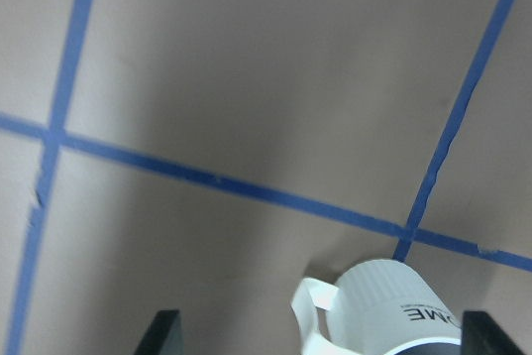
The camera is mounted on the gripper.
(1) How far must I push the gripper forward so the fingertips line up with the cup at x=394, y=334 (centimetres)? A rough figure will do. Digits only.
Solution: 8
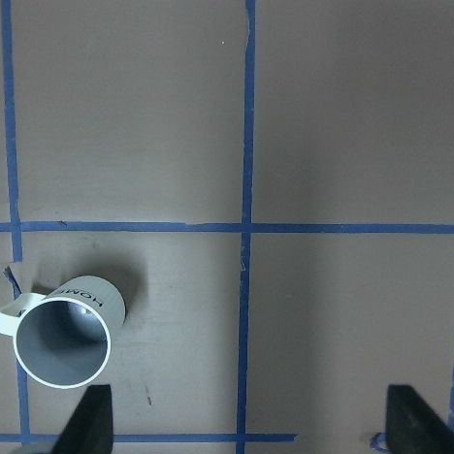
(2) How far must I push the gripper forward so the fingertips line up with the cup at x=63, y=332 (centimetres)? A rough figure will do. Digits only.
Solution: 31
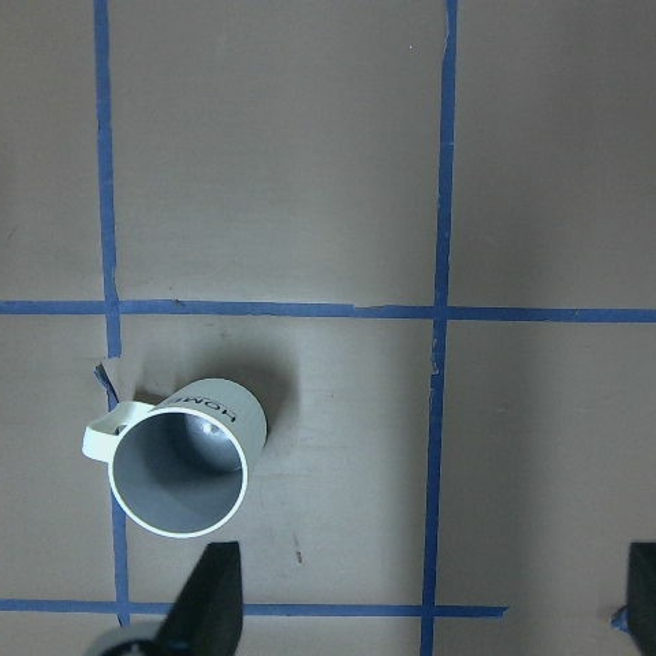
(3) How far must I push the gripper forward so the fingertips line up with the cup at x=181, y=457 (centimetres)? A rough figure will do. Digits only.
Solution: 31
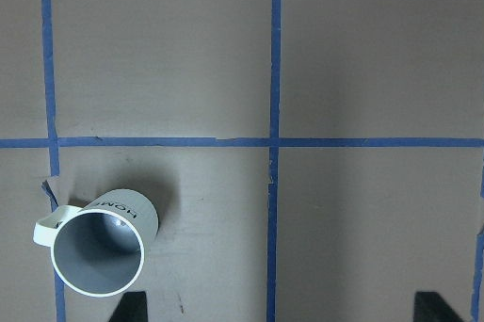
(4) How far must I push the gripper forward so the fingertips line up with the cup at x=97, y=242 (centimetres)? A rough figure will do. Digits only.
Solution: 31
